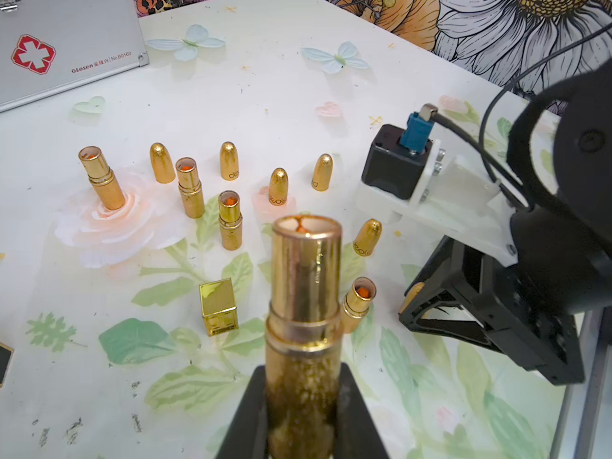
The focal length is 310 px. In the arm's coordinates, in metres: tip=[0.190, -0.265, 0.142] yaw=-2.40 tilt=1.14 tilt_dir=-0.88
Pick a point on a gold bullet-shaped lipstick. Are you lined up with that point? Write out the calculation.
Gold bullet-shaped lipstick: at (102, 177)
Where the gripper would land if lowered vertically: (304, 383)
Offset right in the image ≈ -0.164 m
Offset up in the image ≈ 0.169 m
Image right, in the arm's axes = (cos(yaw), sin(yaw)) = (cos(-2.40), sin(-2.40)) = (-0.737, -0.675)
Image up, in the arm's axes = (-sin(yaw), cos(yaw)) = (0.675, -0.737)
Move = offset right × image right + offset up × image up = -0.164 × (-0.737, -0.675) + 0.169 × (0.675, -0.737) = (0.235, -0.014) m
Target = tip + move = (0.190, -0.265) + (0.235, -0.014) = (0.425, -0.279) m
Length of the move = √(0.235² + (-0.014)²) = 0.235 m
Lined up (within 0.02 m)? 0.235 ≥ 0.02, so no
